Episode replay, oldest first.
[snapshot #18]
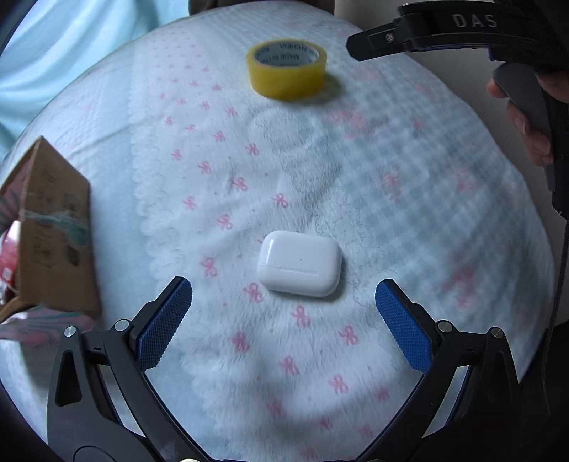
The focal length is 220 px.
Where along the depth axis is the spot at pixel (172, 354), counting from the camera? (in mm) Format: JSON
{"value_mm": 122}
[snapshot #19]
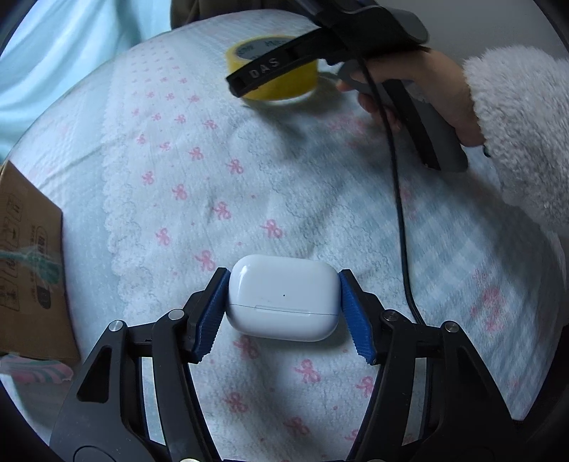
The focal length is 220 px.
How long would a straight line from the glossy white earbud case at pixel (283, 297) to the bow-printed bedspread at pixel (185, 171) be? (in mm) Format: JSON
{"value_mm": 121}
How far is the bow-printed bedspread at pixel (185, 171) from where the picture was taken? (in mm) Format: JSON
{"value_mm": 153}
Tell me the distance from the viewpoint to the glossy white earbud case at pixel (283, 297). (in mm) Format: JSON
{"value_mm": 91}
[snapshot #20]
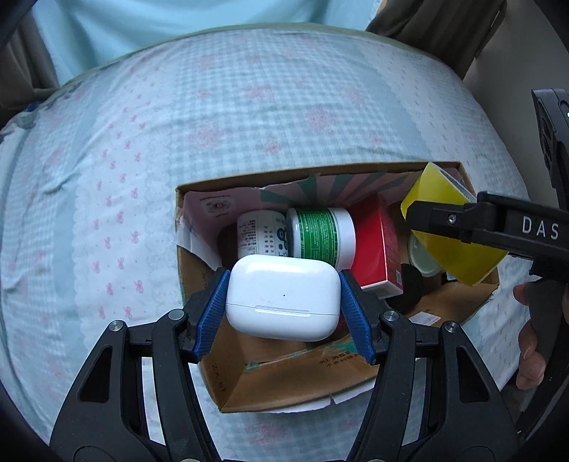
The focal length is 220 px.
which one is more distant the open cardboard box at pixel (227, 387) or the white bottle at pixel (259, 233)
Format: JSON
{"value": "white bottle"}
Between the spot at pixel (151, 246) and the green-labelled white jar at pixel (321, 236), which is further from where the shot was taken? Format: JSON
{"value": "spot at pixel (151, 246)"}
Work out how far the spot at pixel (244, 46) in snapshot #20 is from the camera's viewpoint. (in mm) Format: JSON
{"value_mm": 338}
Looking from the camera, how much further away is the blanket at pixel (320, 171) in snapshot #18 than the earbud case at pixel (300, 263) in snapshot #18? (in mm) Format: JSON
{"value_mm": 41}
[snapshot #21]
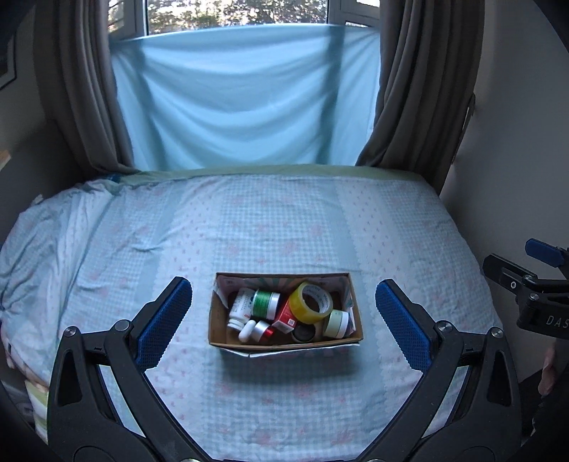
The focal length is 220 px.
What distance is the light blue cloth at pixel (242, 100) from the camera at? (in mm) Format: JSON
{"value_mm": 848}
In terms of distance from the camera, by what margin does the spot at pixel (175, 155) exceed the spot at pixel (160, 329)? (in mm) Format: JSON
{"value_mm": 949}
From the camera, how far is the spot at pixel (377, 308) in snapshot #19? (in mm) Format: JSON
{"value_mm": 77}
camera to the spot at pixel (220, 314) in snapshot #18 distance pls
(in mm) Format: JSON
{"value_mm": 135}
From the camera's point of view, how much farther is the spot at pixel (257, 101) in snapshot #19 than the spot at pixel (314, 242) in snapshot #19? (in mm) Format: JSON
{"value_mm": 58}
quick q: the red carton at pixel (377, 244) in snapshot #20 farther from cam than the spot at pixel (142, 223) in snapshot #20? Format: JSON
{"value": false}
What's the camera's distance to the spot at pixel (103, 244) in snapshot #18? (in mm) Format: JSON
{"value_mm": 152}
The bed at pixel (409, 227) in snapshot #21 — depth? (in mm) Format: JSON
{"value_mm": 660}
